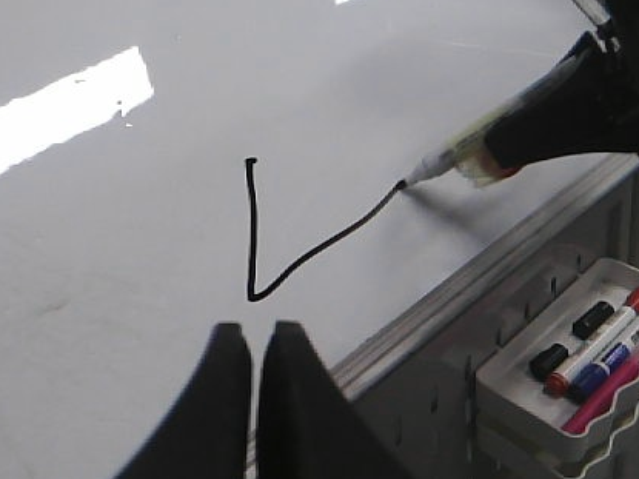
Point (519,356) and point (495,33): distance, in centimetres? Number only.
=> 24.8
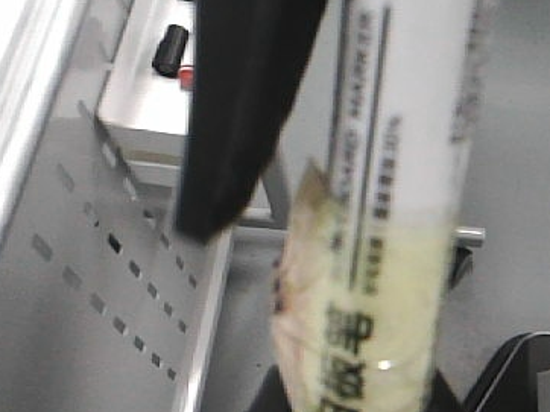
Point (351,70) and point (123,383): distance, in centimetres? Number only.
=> 46.9
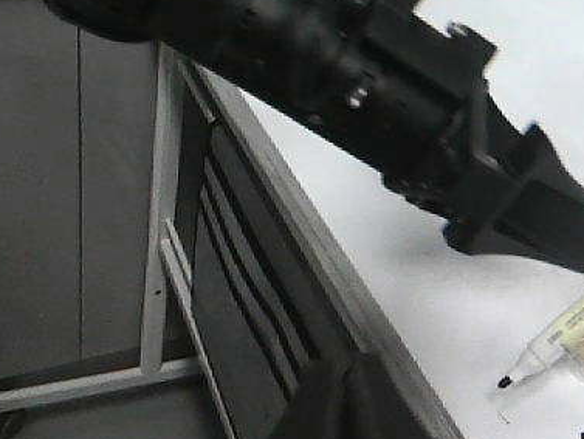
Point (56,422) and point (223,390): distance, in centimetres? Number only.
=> 66.2
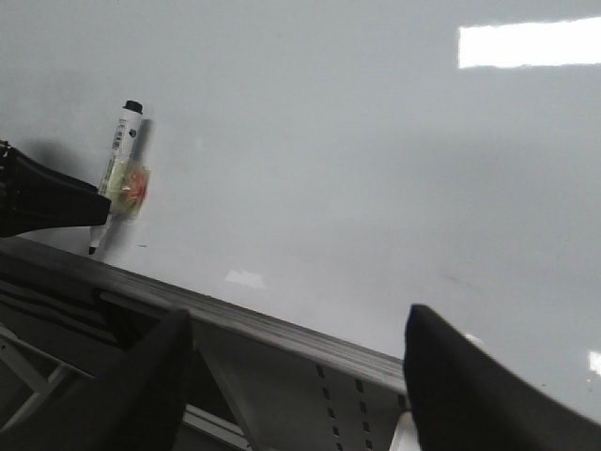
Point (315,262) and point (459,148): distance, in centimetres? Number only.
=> 12.1
